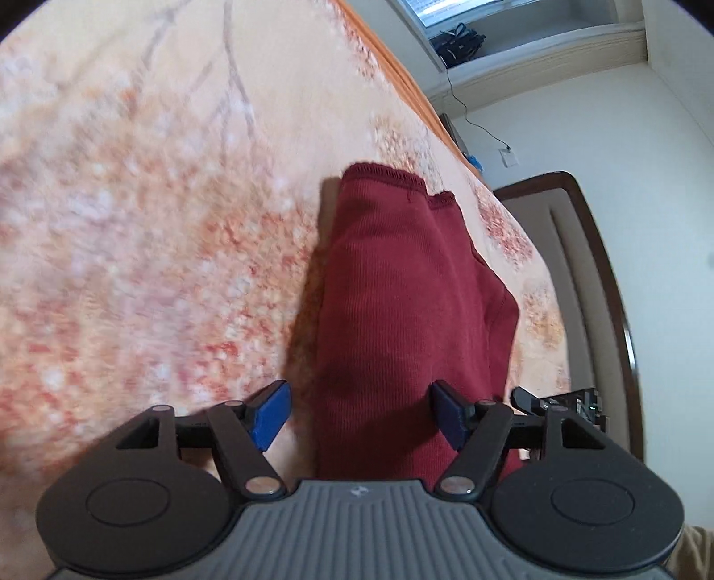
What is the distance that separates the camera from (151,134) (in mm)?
81

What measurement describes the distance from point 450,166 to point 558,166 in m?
1.871

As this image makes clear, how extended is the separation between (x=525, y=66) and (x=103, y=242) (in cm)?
281.4

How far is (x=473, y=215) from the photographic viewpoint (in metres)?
0.505

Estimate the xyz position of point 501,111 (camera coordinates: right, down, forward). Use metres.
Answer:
(1.105, -1.547, 2.090)

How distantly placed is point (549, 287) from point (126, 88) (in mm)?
877

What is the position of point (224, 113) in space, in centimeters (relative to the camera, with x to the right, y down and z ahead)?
(-5.4, -7.8, 10.7)

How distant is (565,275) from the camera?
1.486 metres

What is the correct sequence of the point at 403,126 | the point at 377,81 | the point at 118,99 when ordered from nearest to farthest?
the point at 118,99, the point at 377,81, the point at 403,126

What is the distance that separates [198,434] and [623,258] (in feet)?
6.754

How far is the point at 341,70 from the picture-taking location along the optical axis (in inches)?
7.36

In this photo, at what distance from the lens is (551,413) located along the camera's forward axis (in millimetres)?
84

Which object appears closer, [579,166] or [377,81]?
[377,81]

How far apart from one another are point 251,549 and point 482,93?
282.8cm

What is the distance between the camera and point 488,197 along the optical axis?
611 millimetres

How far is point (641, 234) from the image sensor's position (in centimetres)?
136.5

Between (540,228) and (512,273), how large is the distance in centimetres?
128.1

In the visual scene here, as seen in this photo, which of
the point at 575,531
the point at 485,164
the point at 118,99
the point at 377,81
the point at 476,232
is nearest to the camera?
the point at 575,531

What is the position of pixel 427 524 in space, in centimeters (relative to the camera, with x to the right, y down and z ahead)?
(1.2, 3.8, 4.9)

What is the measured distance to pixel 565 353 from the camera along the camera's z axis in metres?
0.809

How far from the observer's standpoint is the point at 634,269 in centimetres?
137.0

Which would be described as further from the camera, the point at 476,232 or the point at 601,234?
the point at 601,234

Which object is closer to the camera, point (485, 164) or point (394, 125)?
point (394, 125)
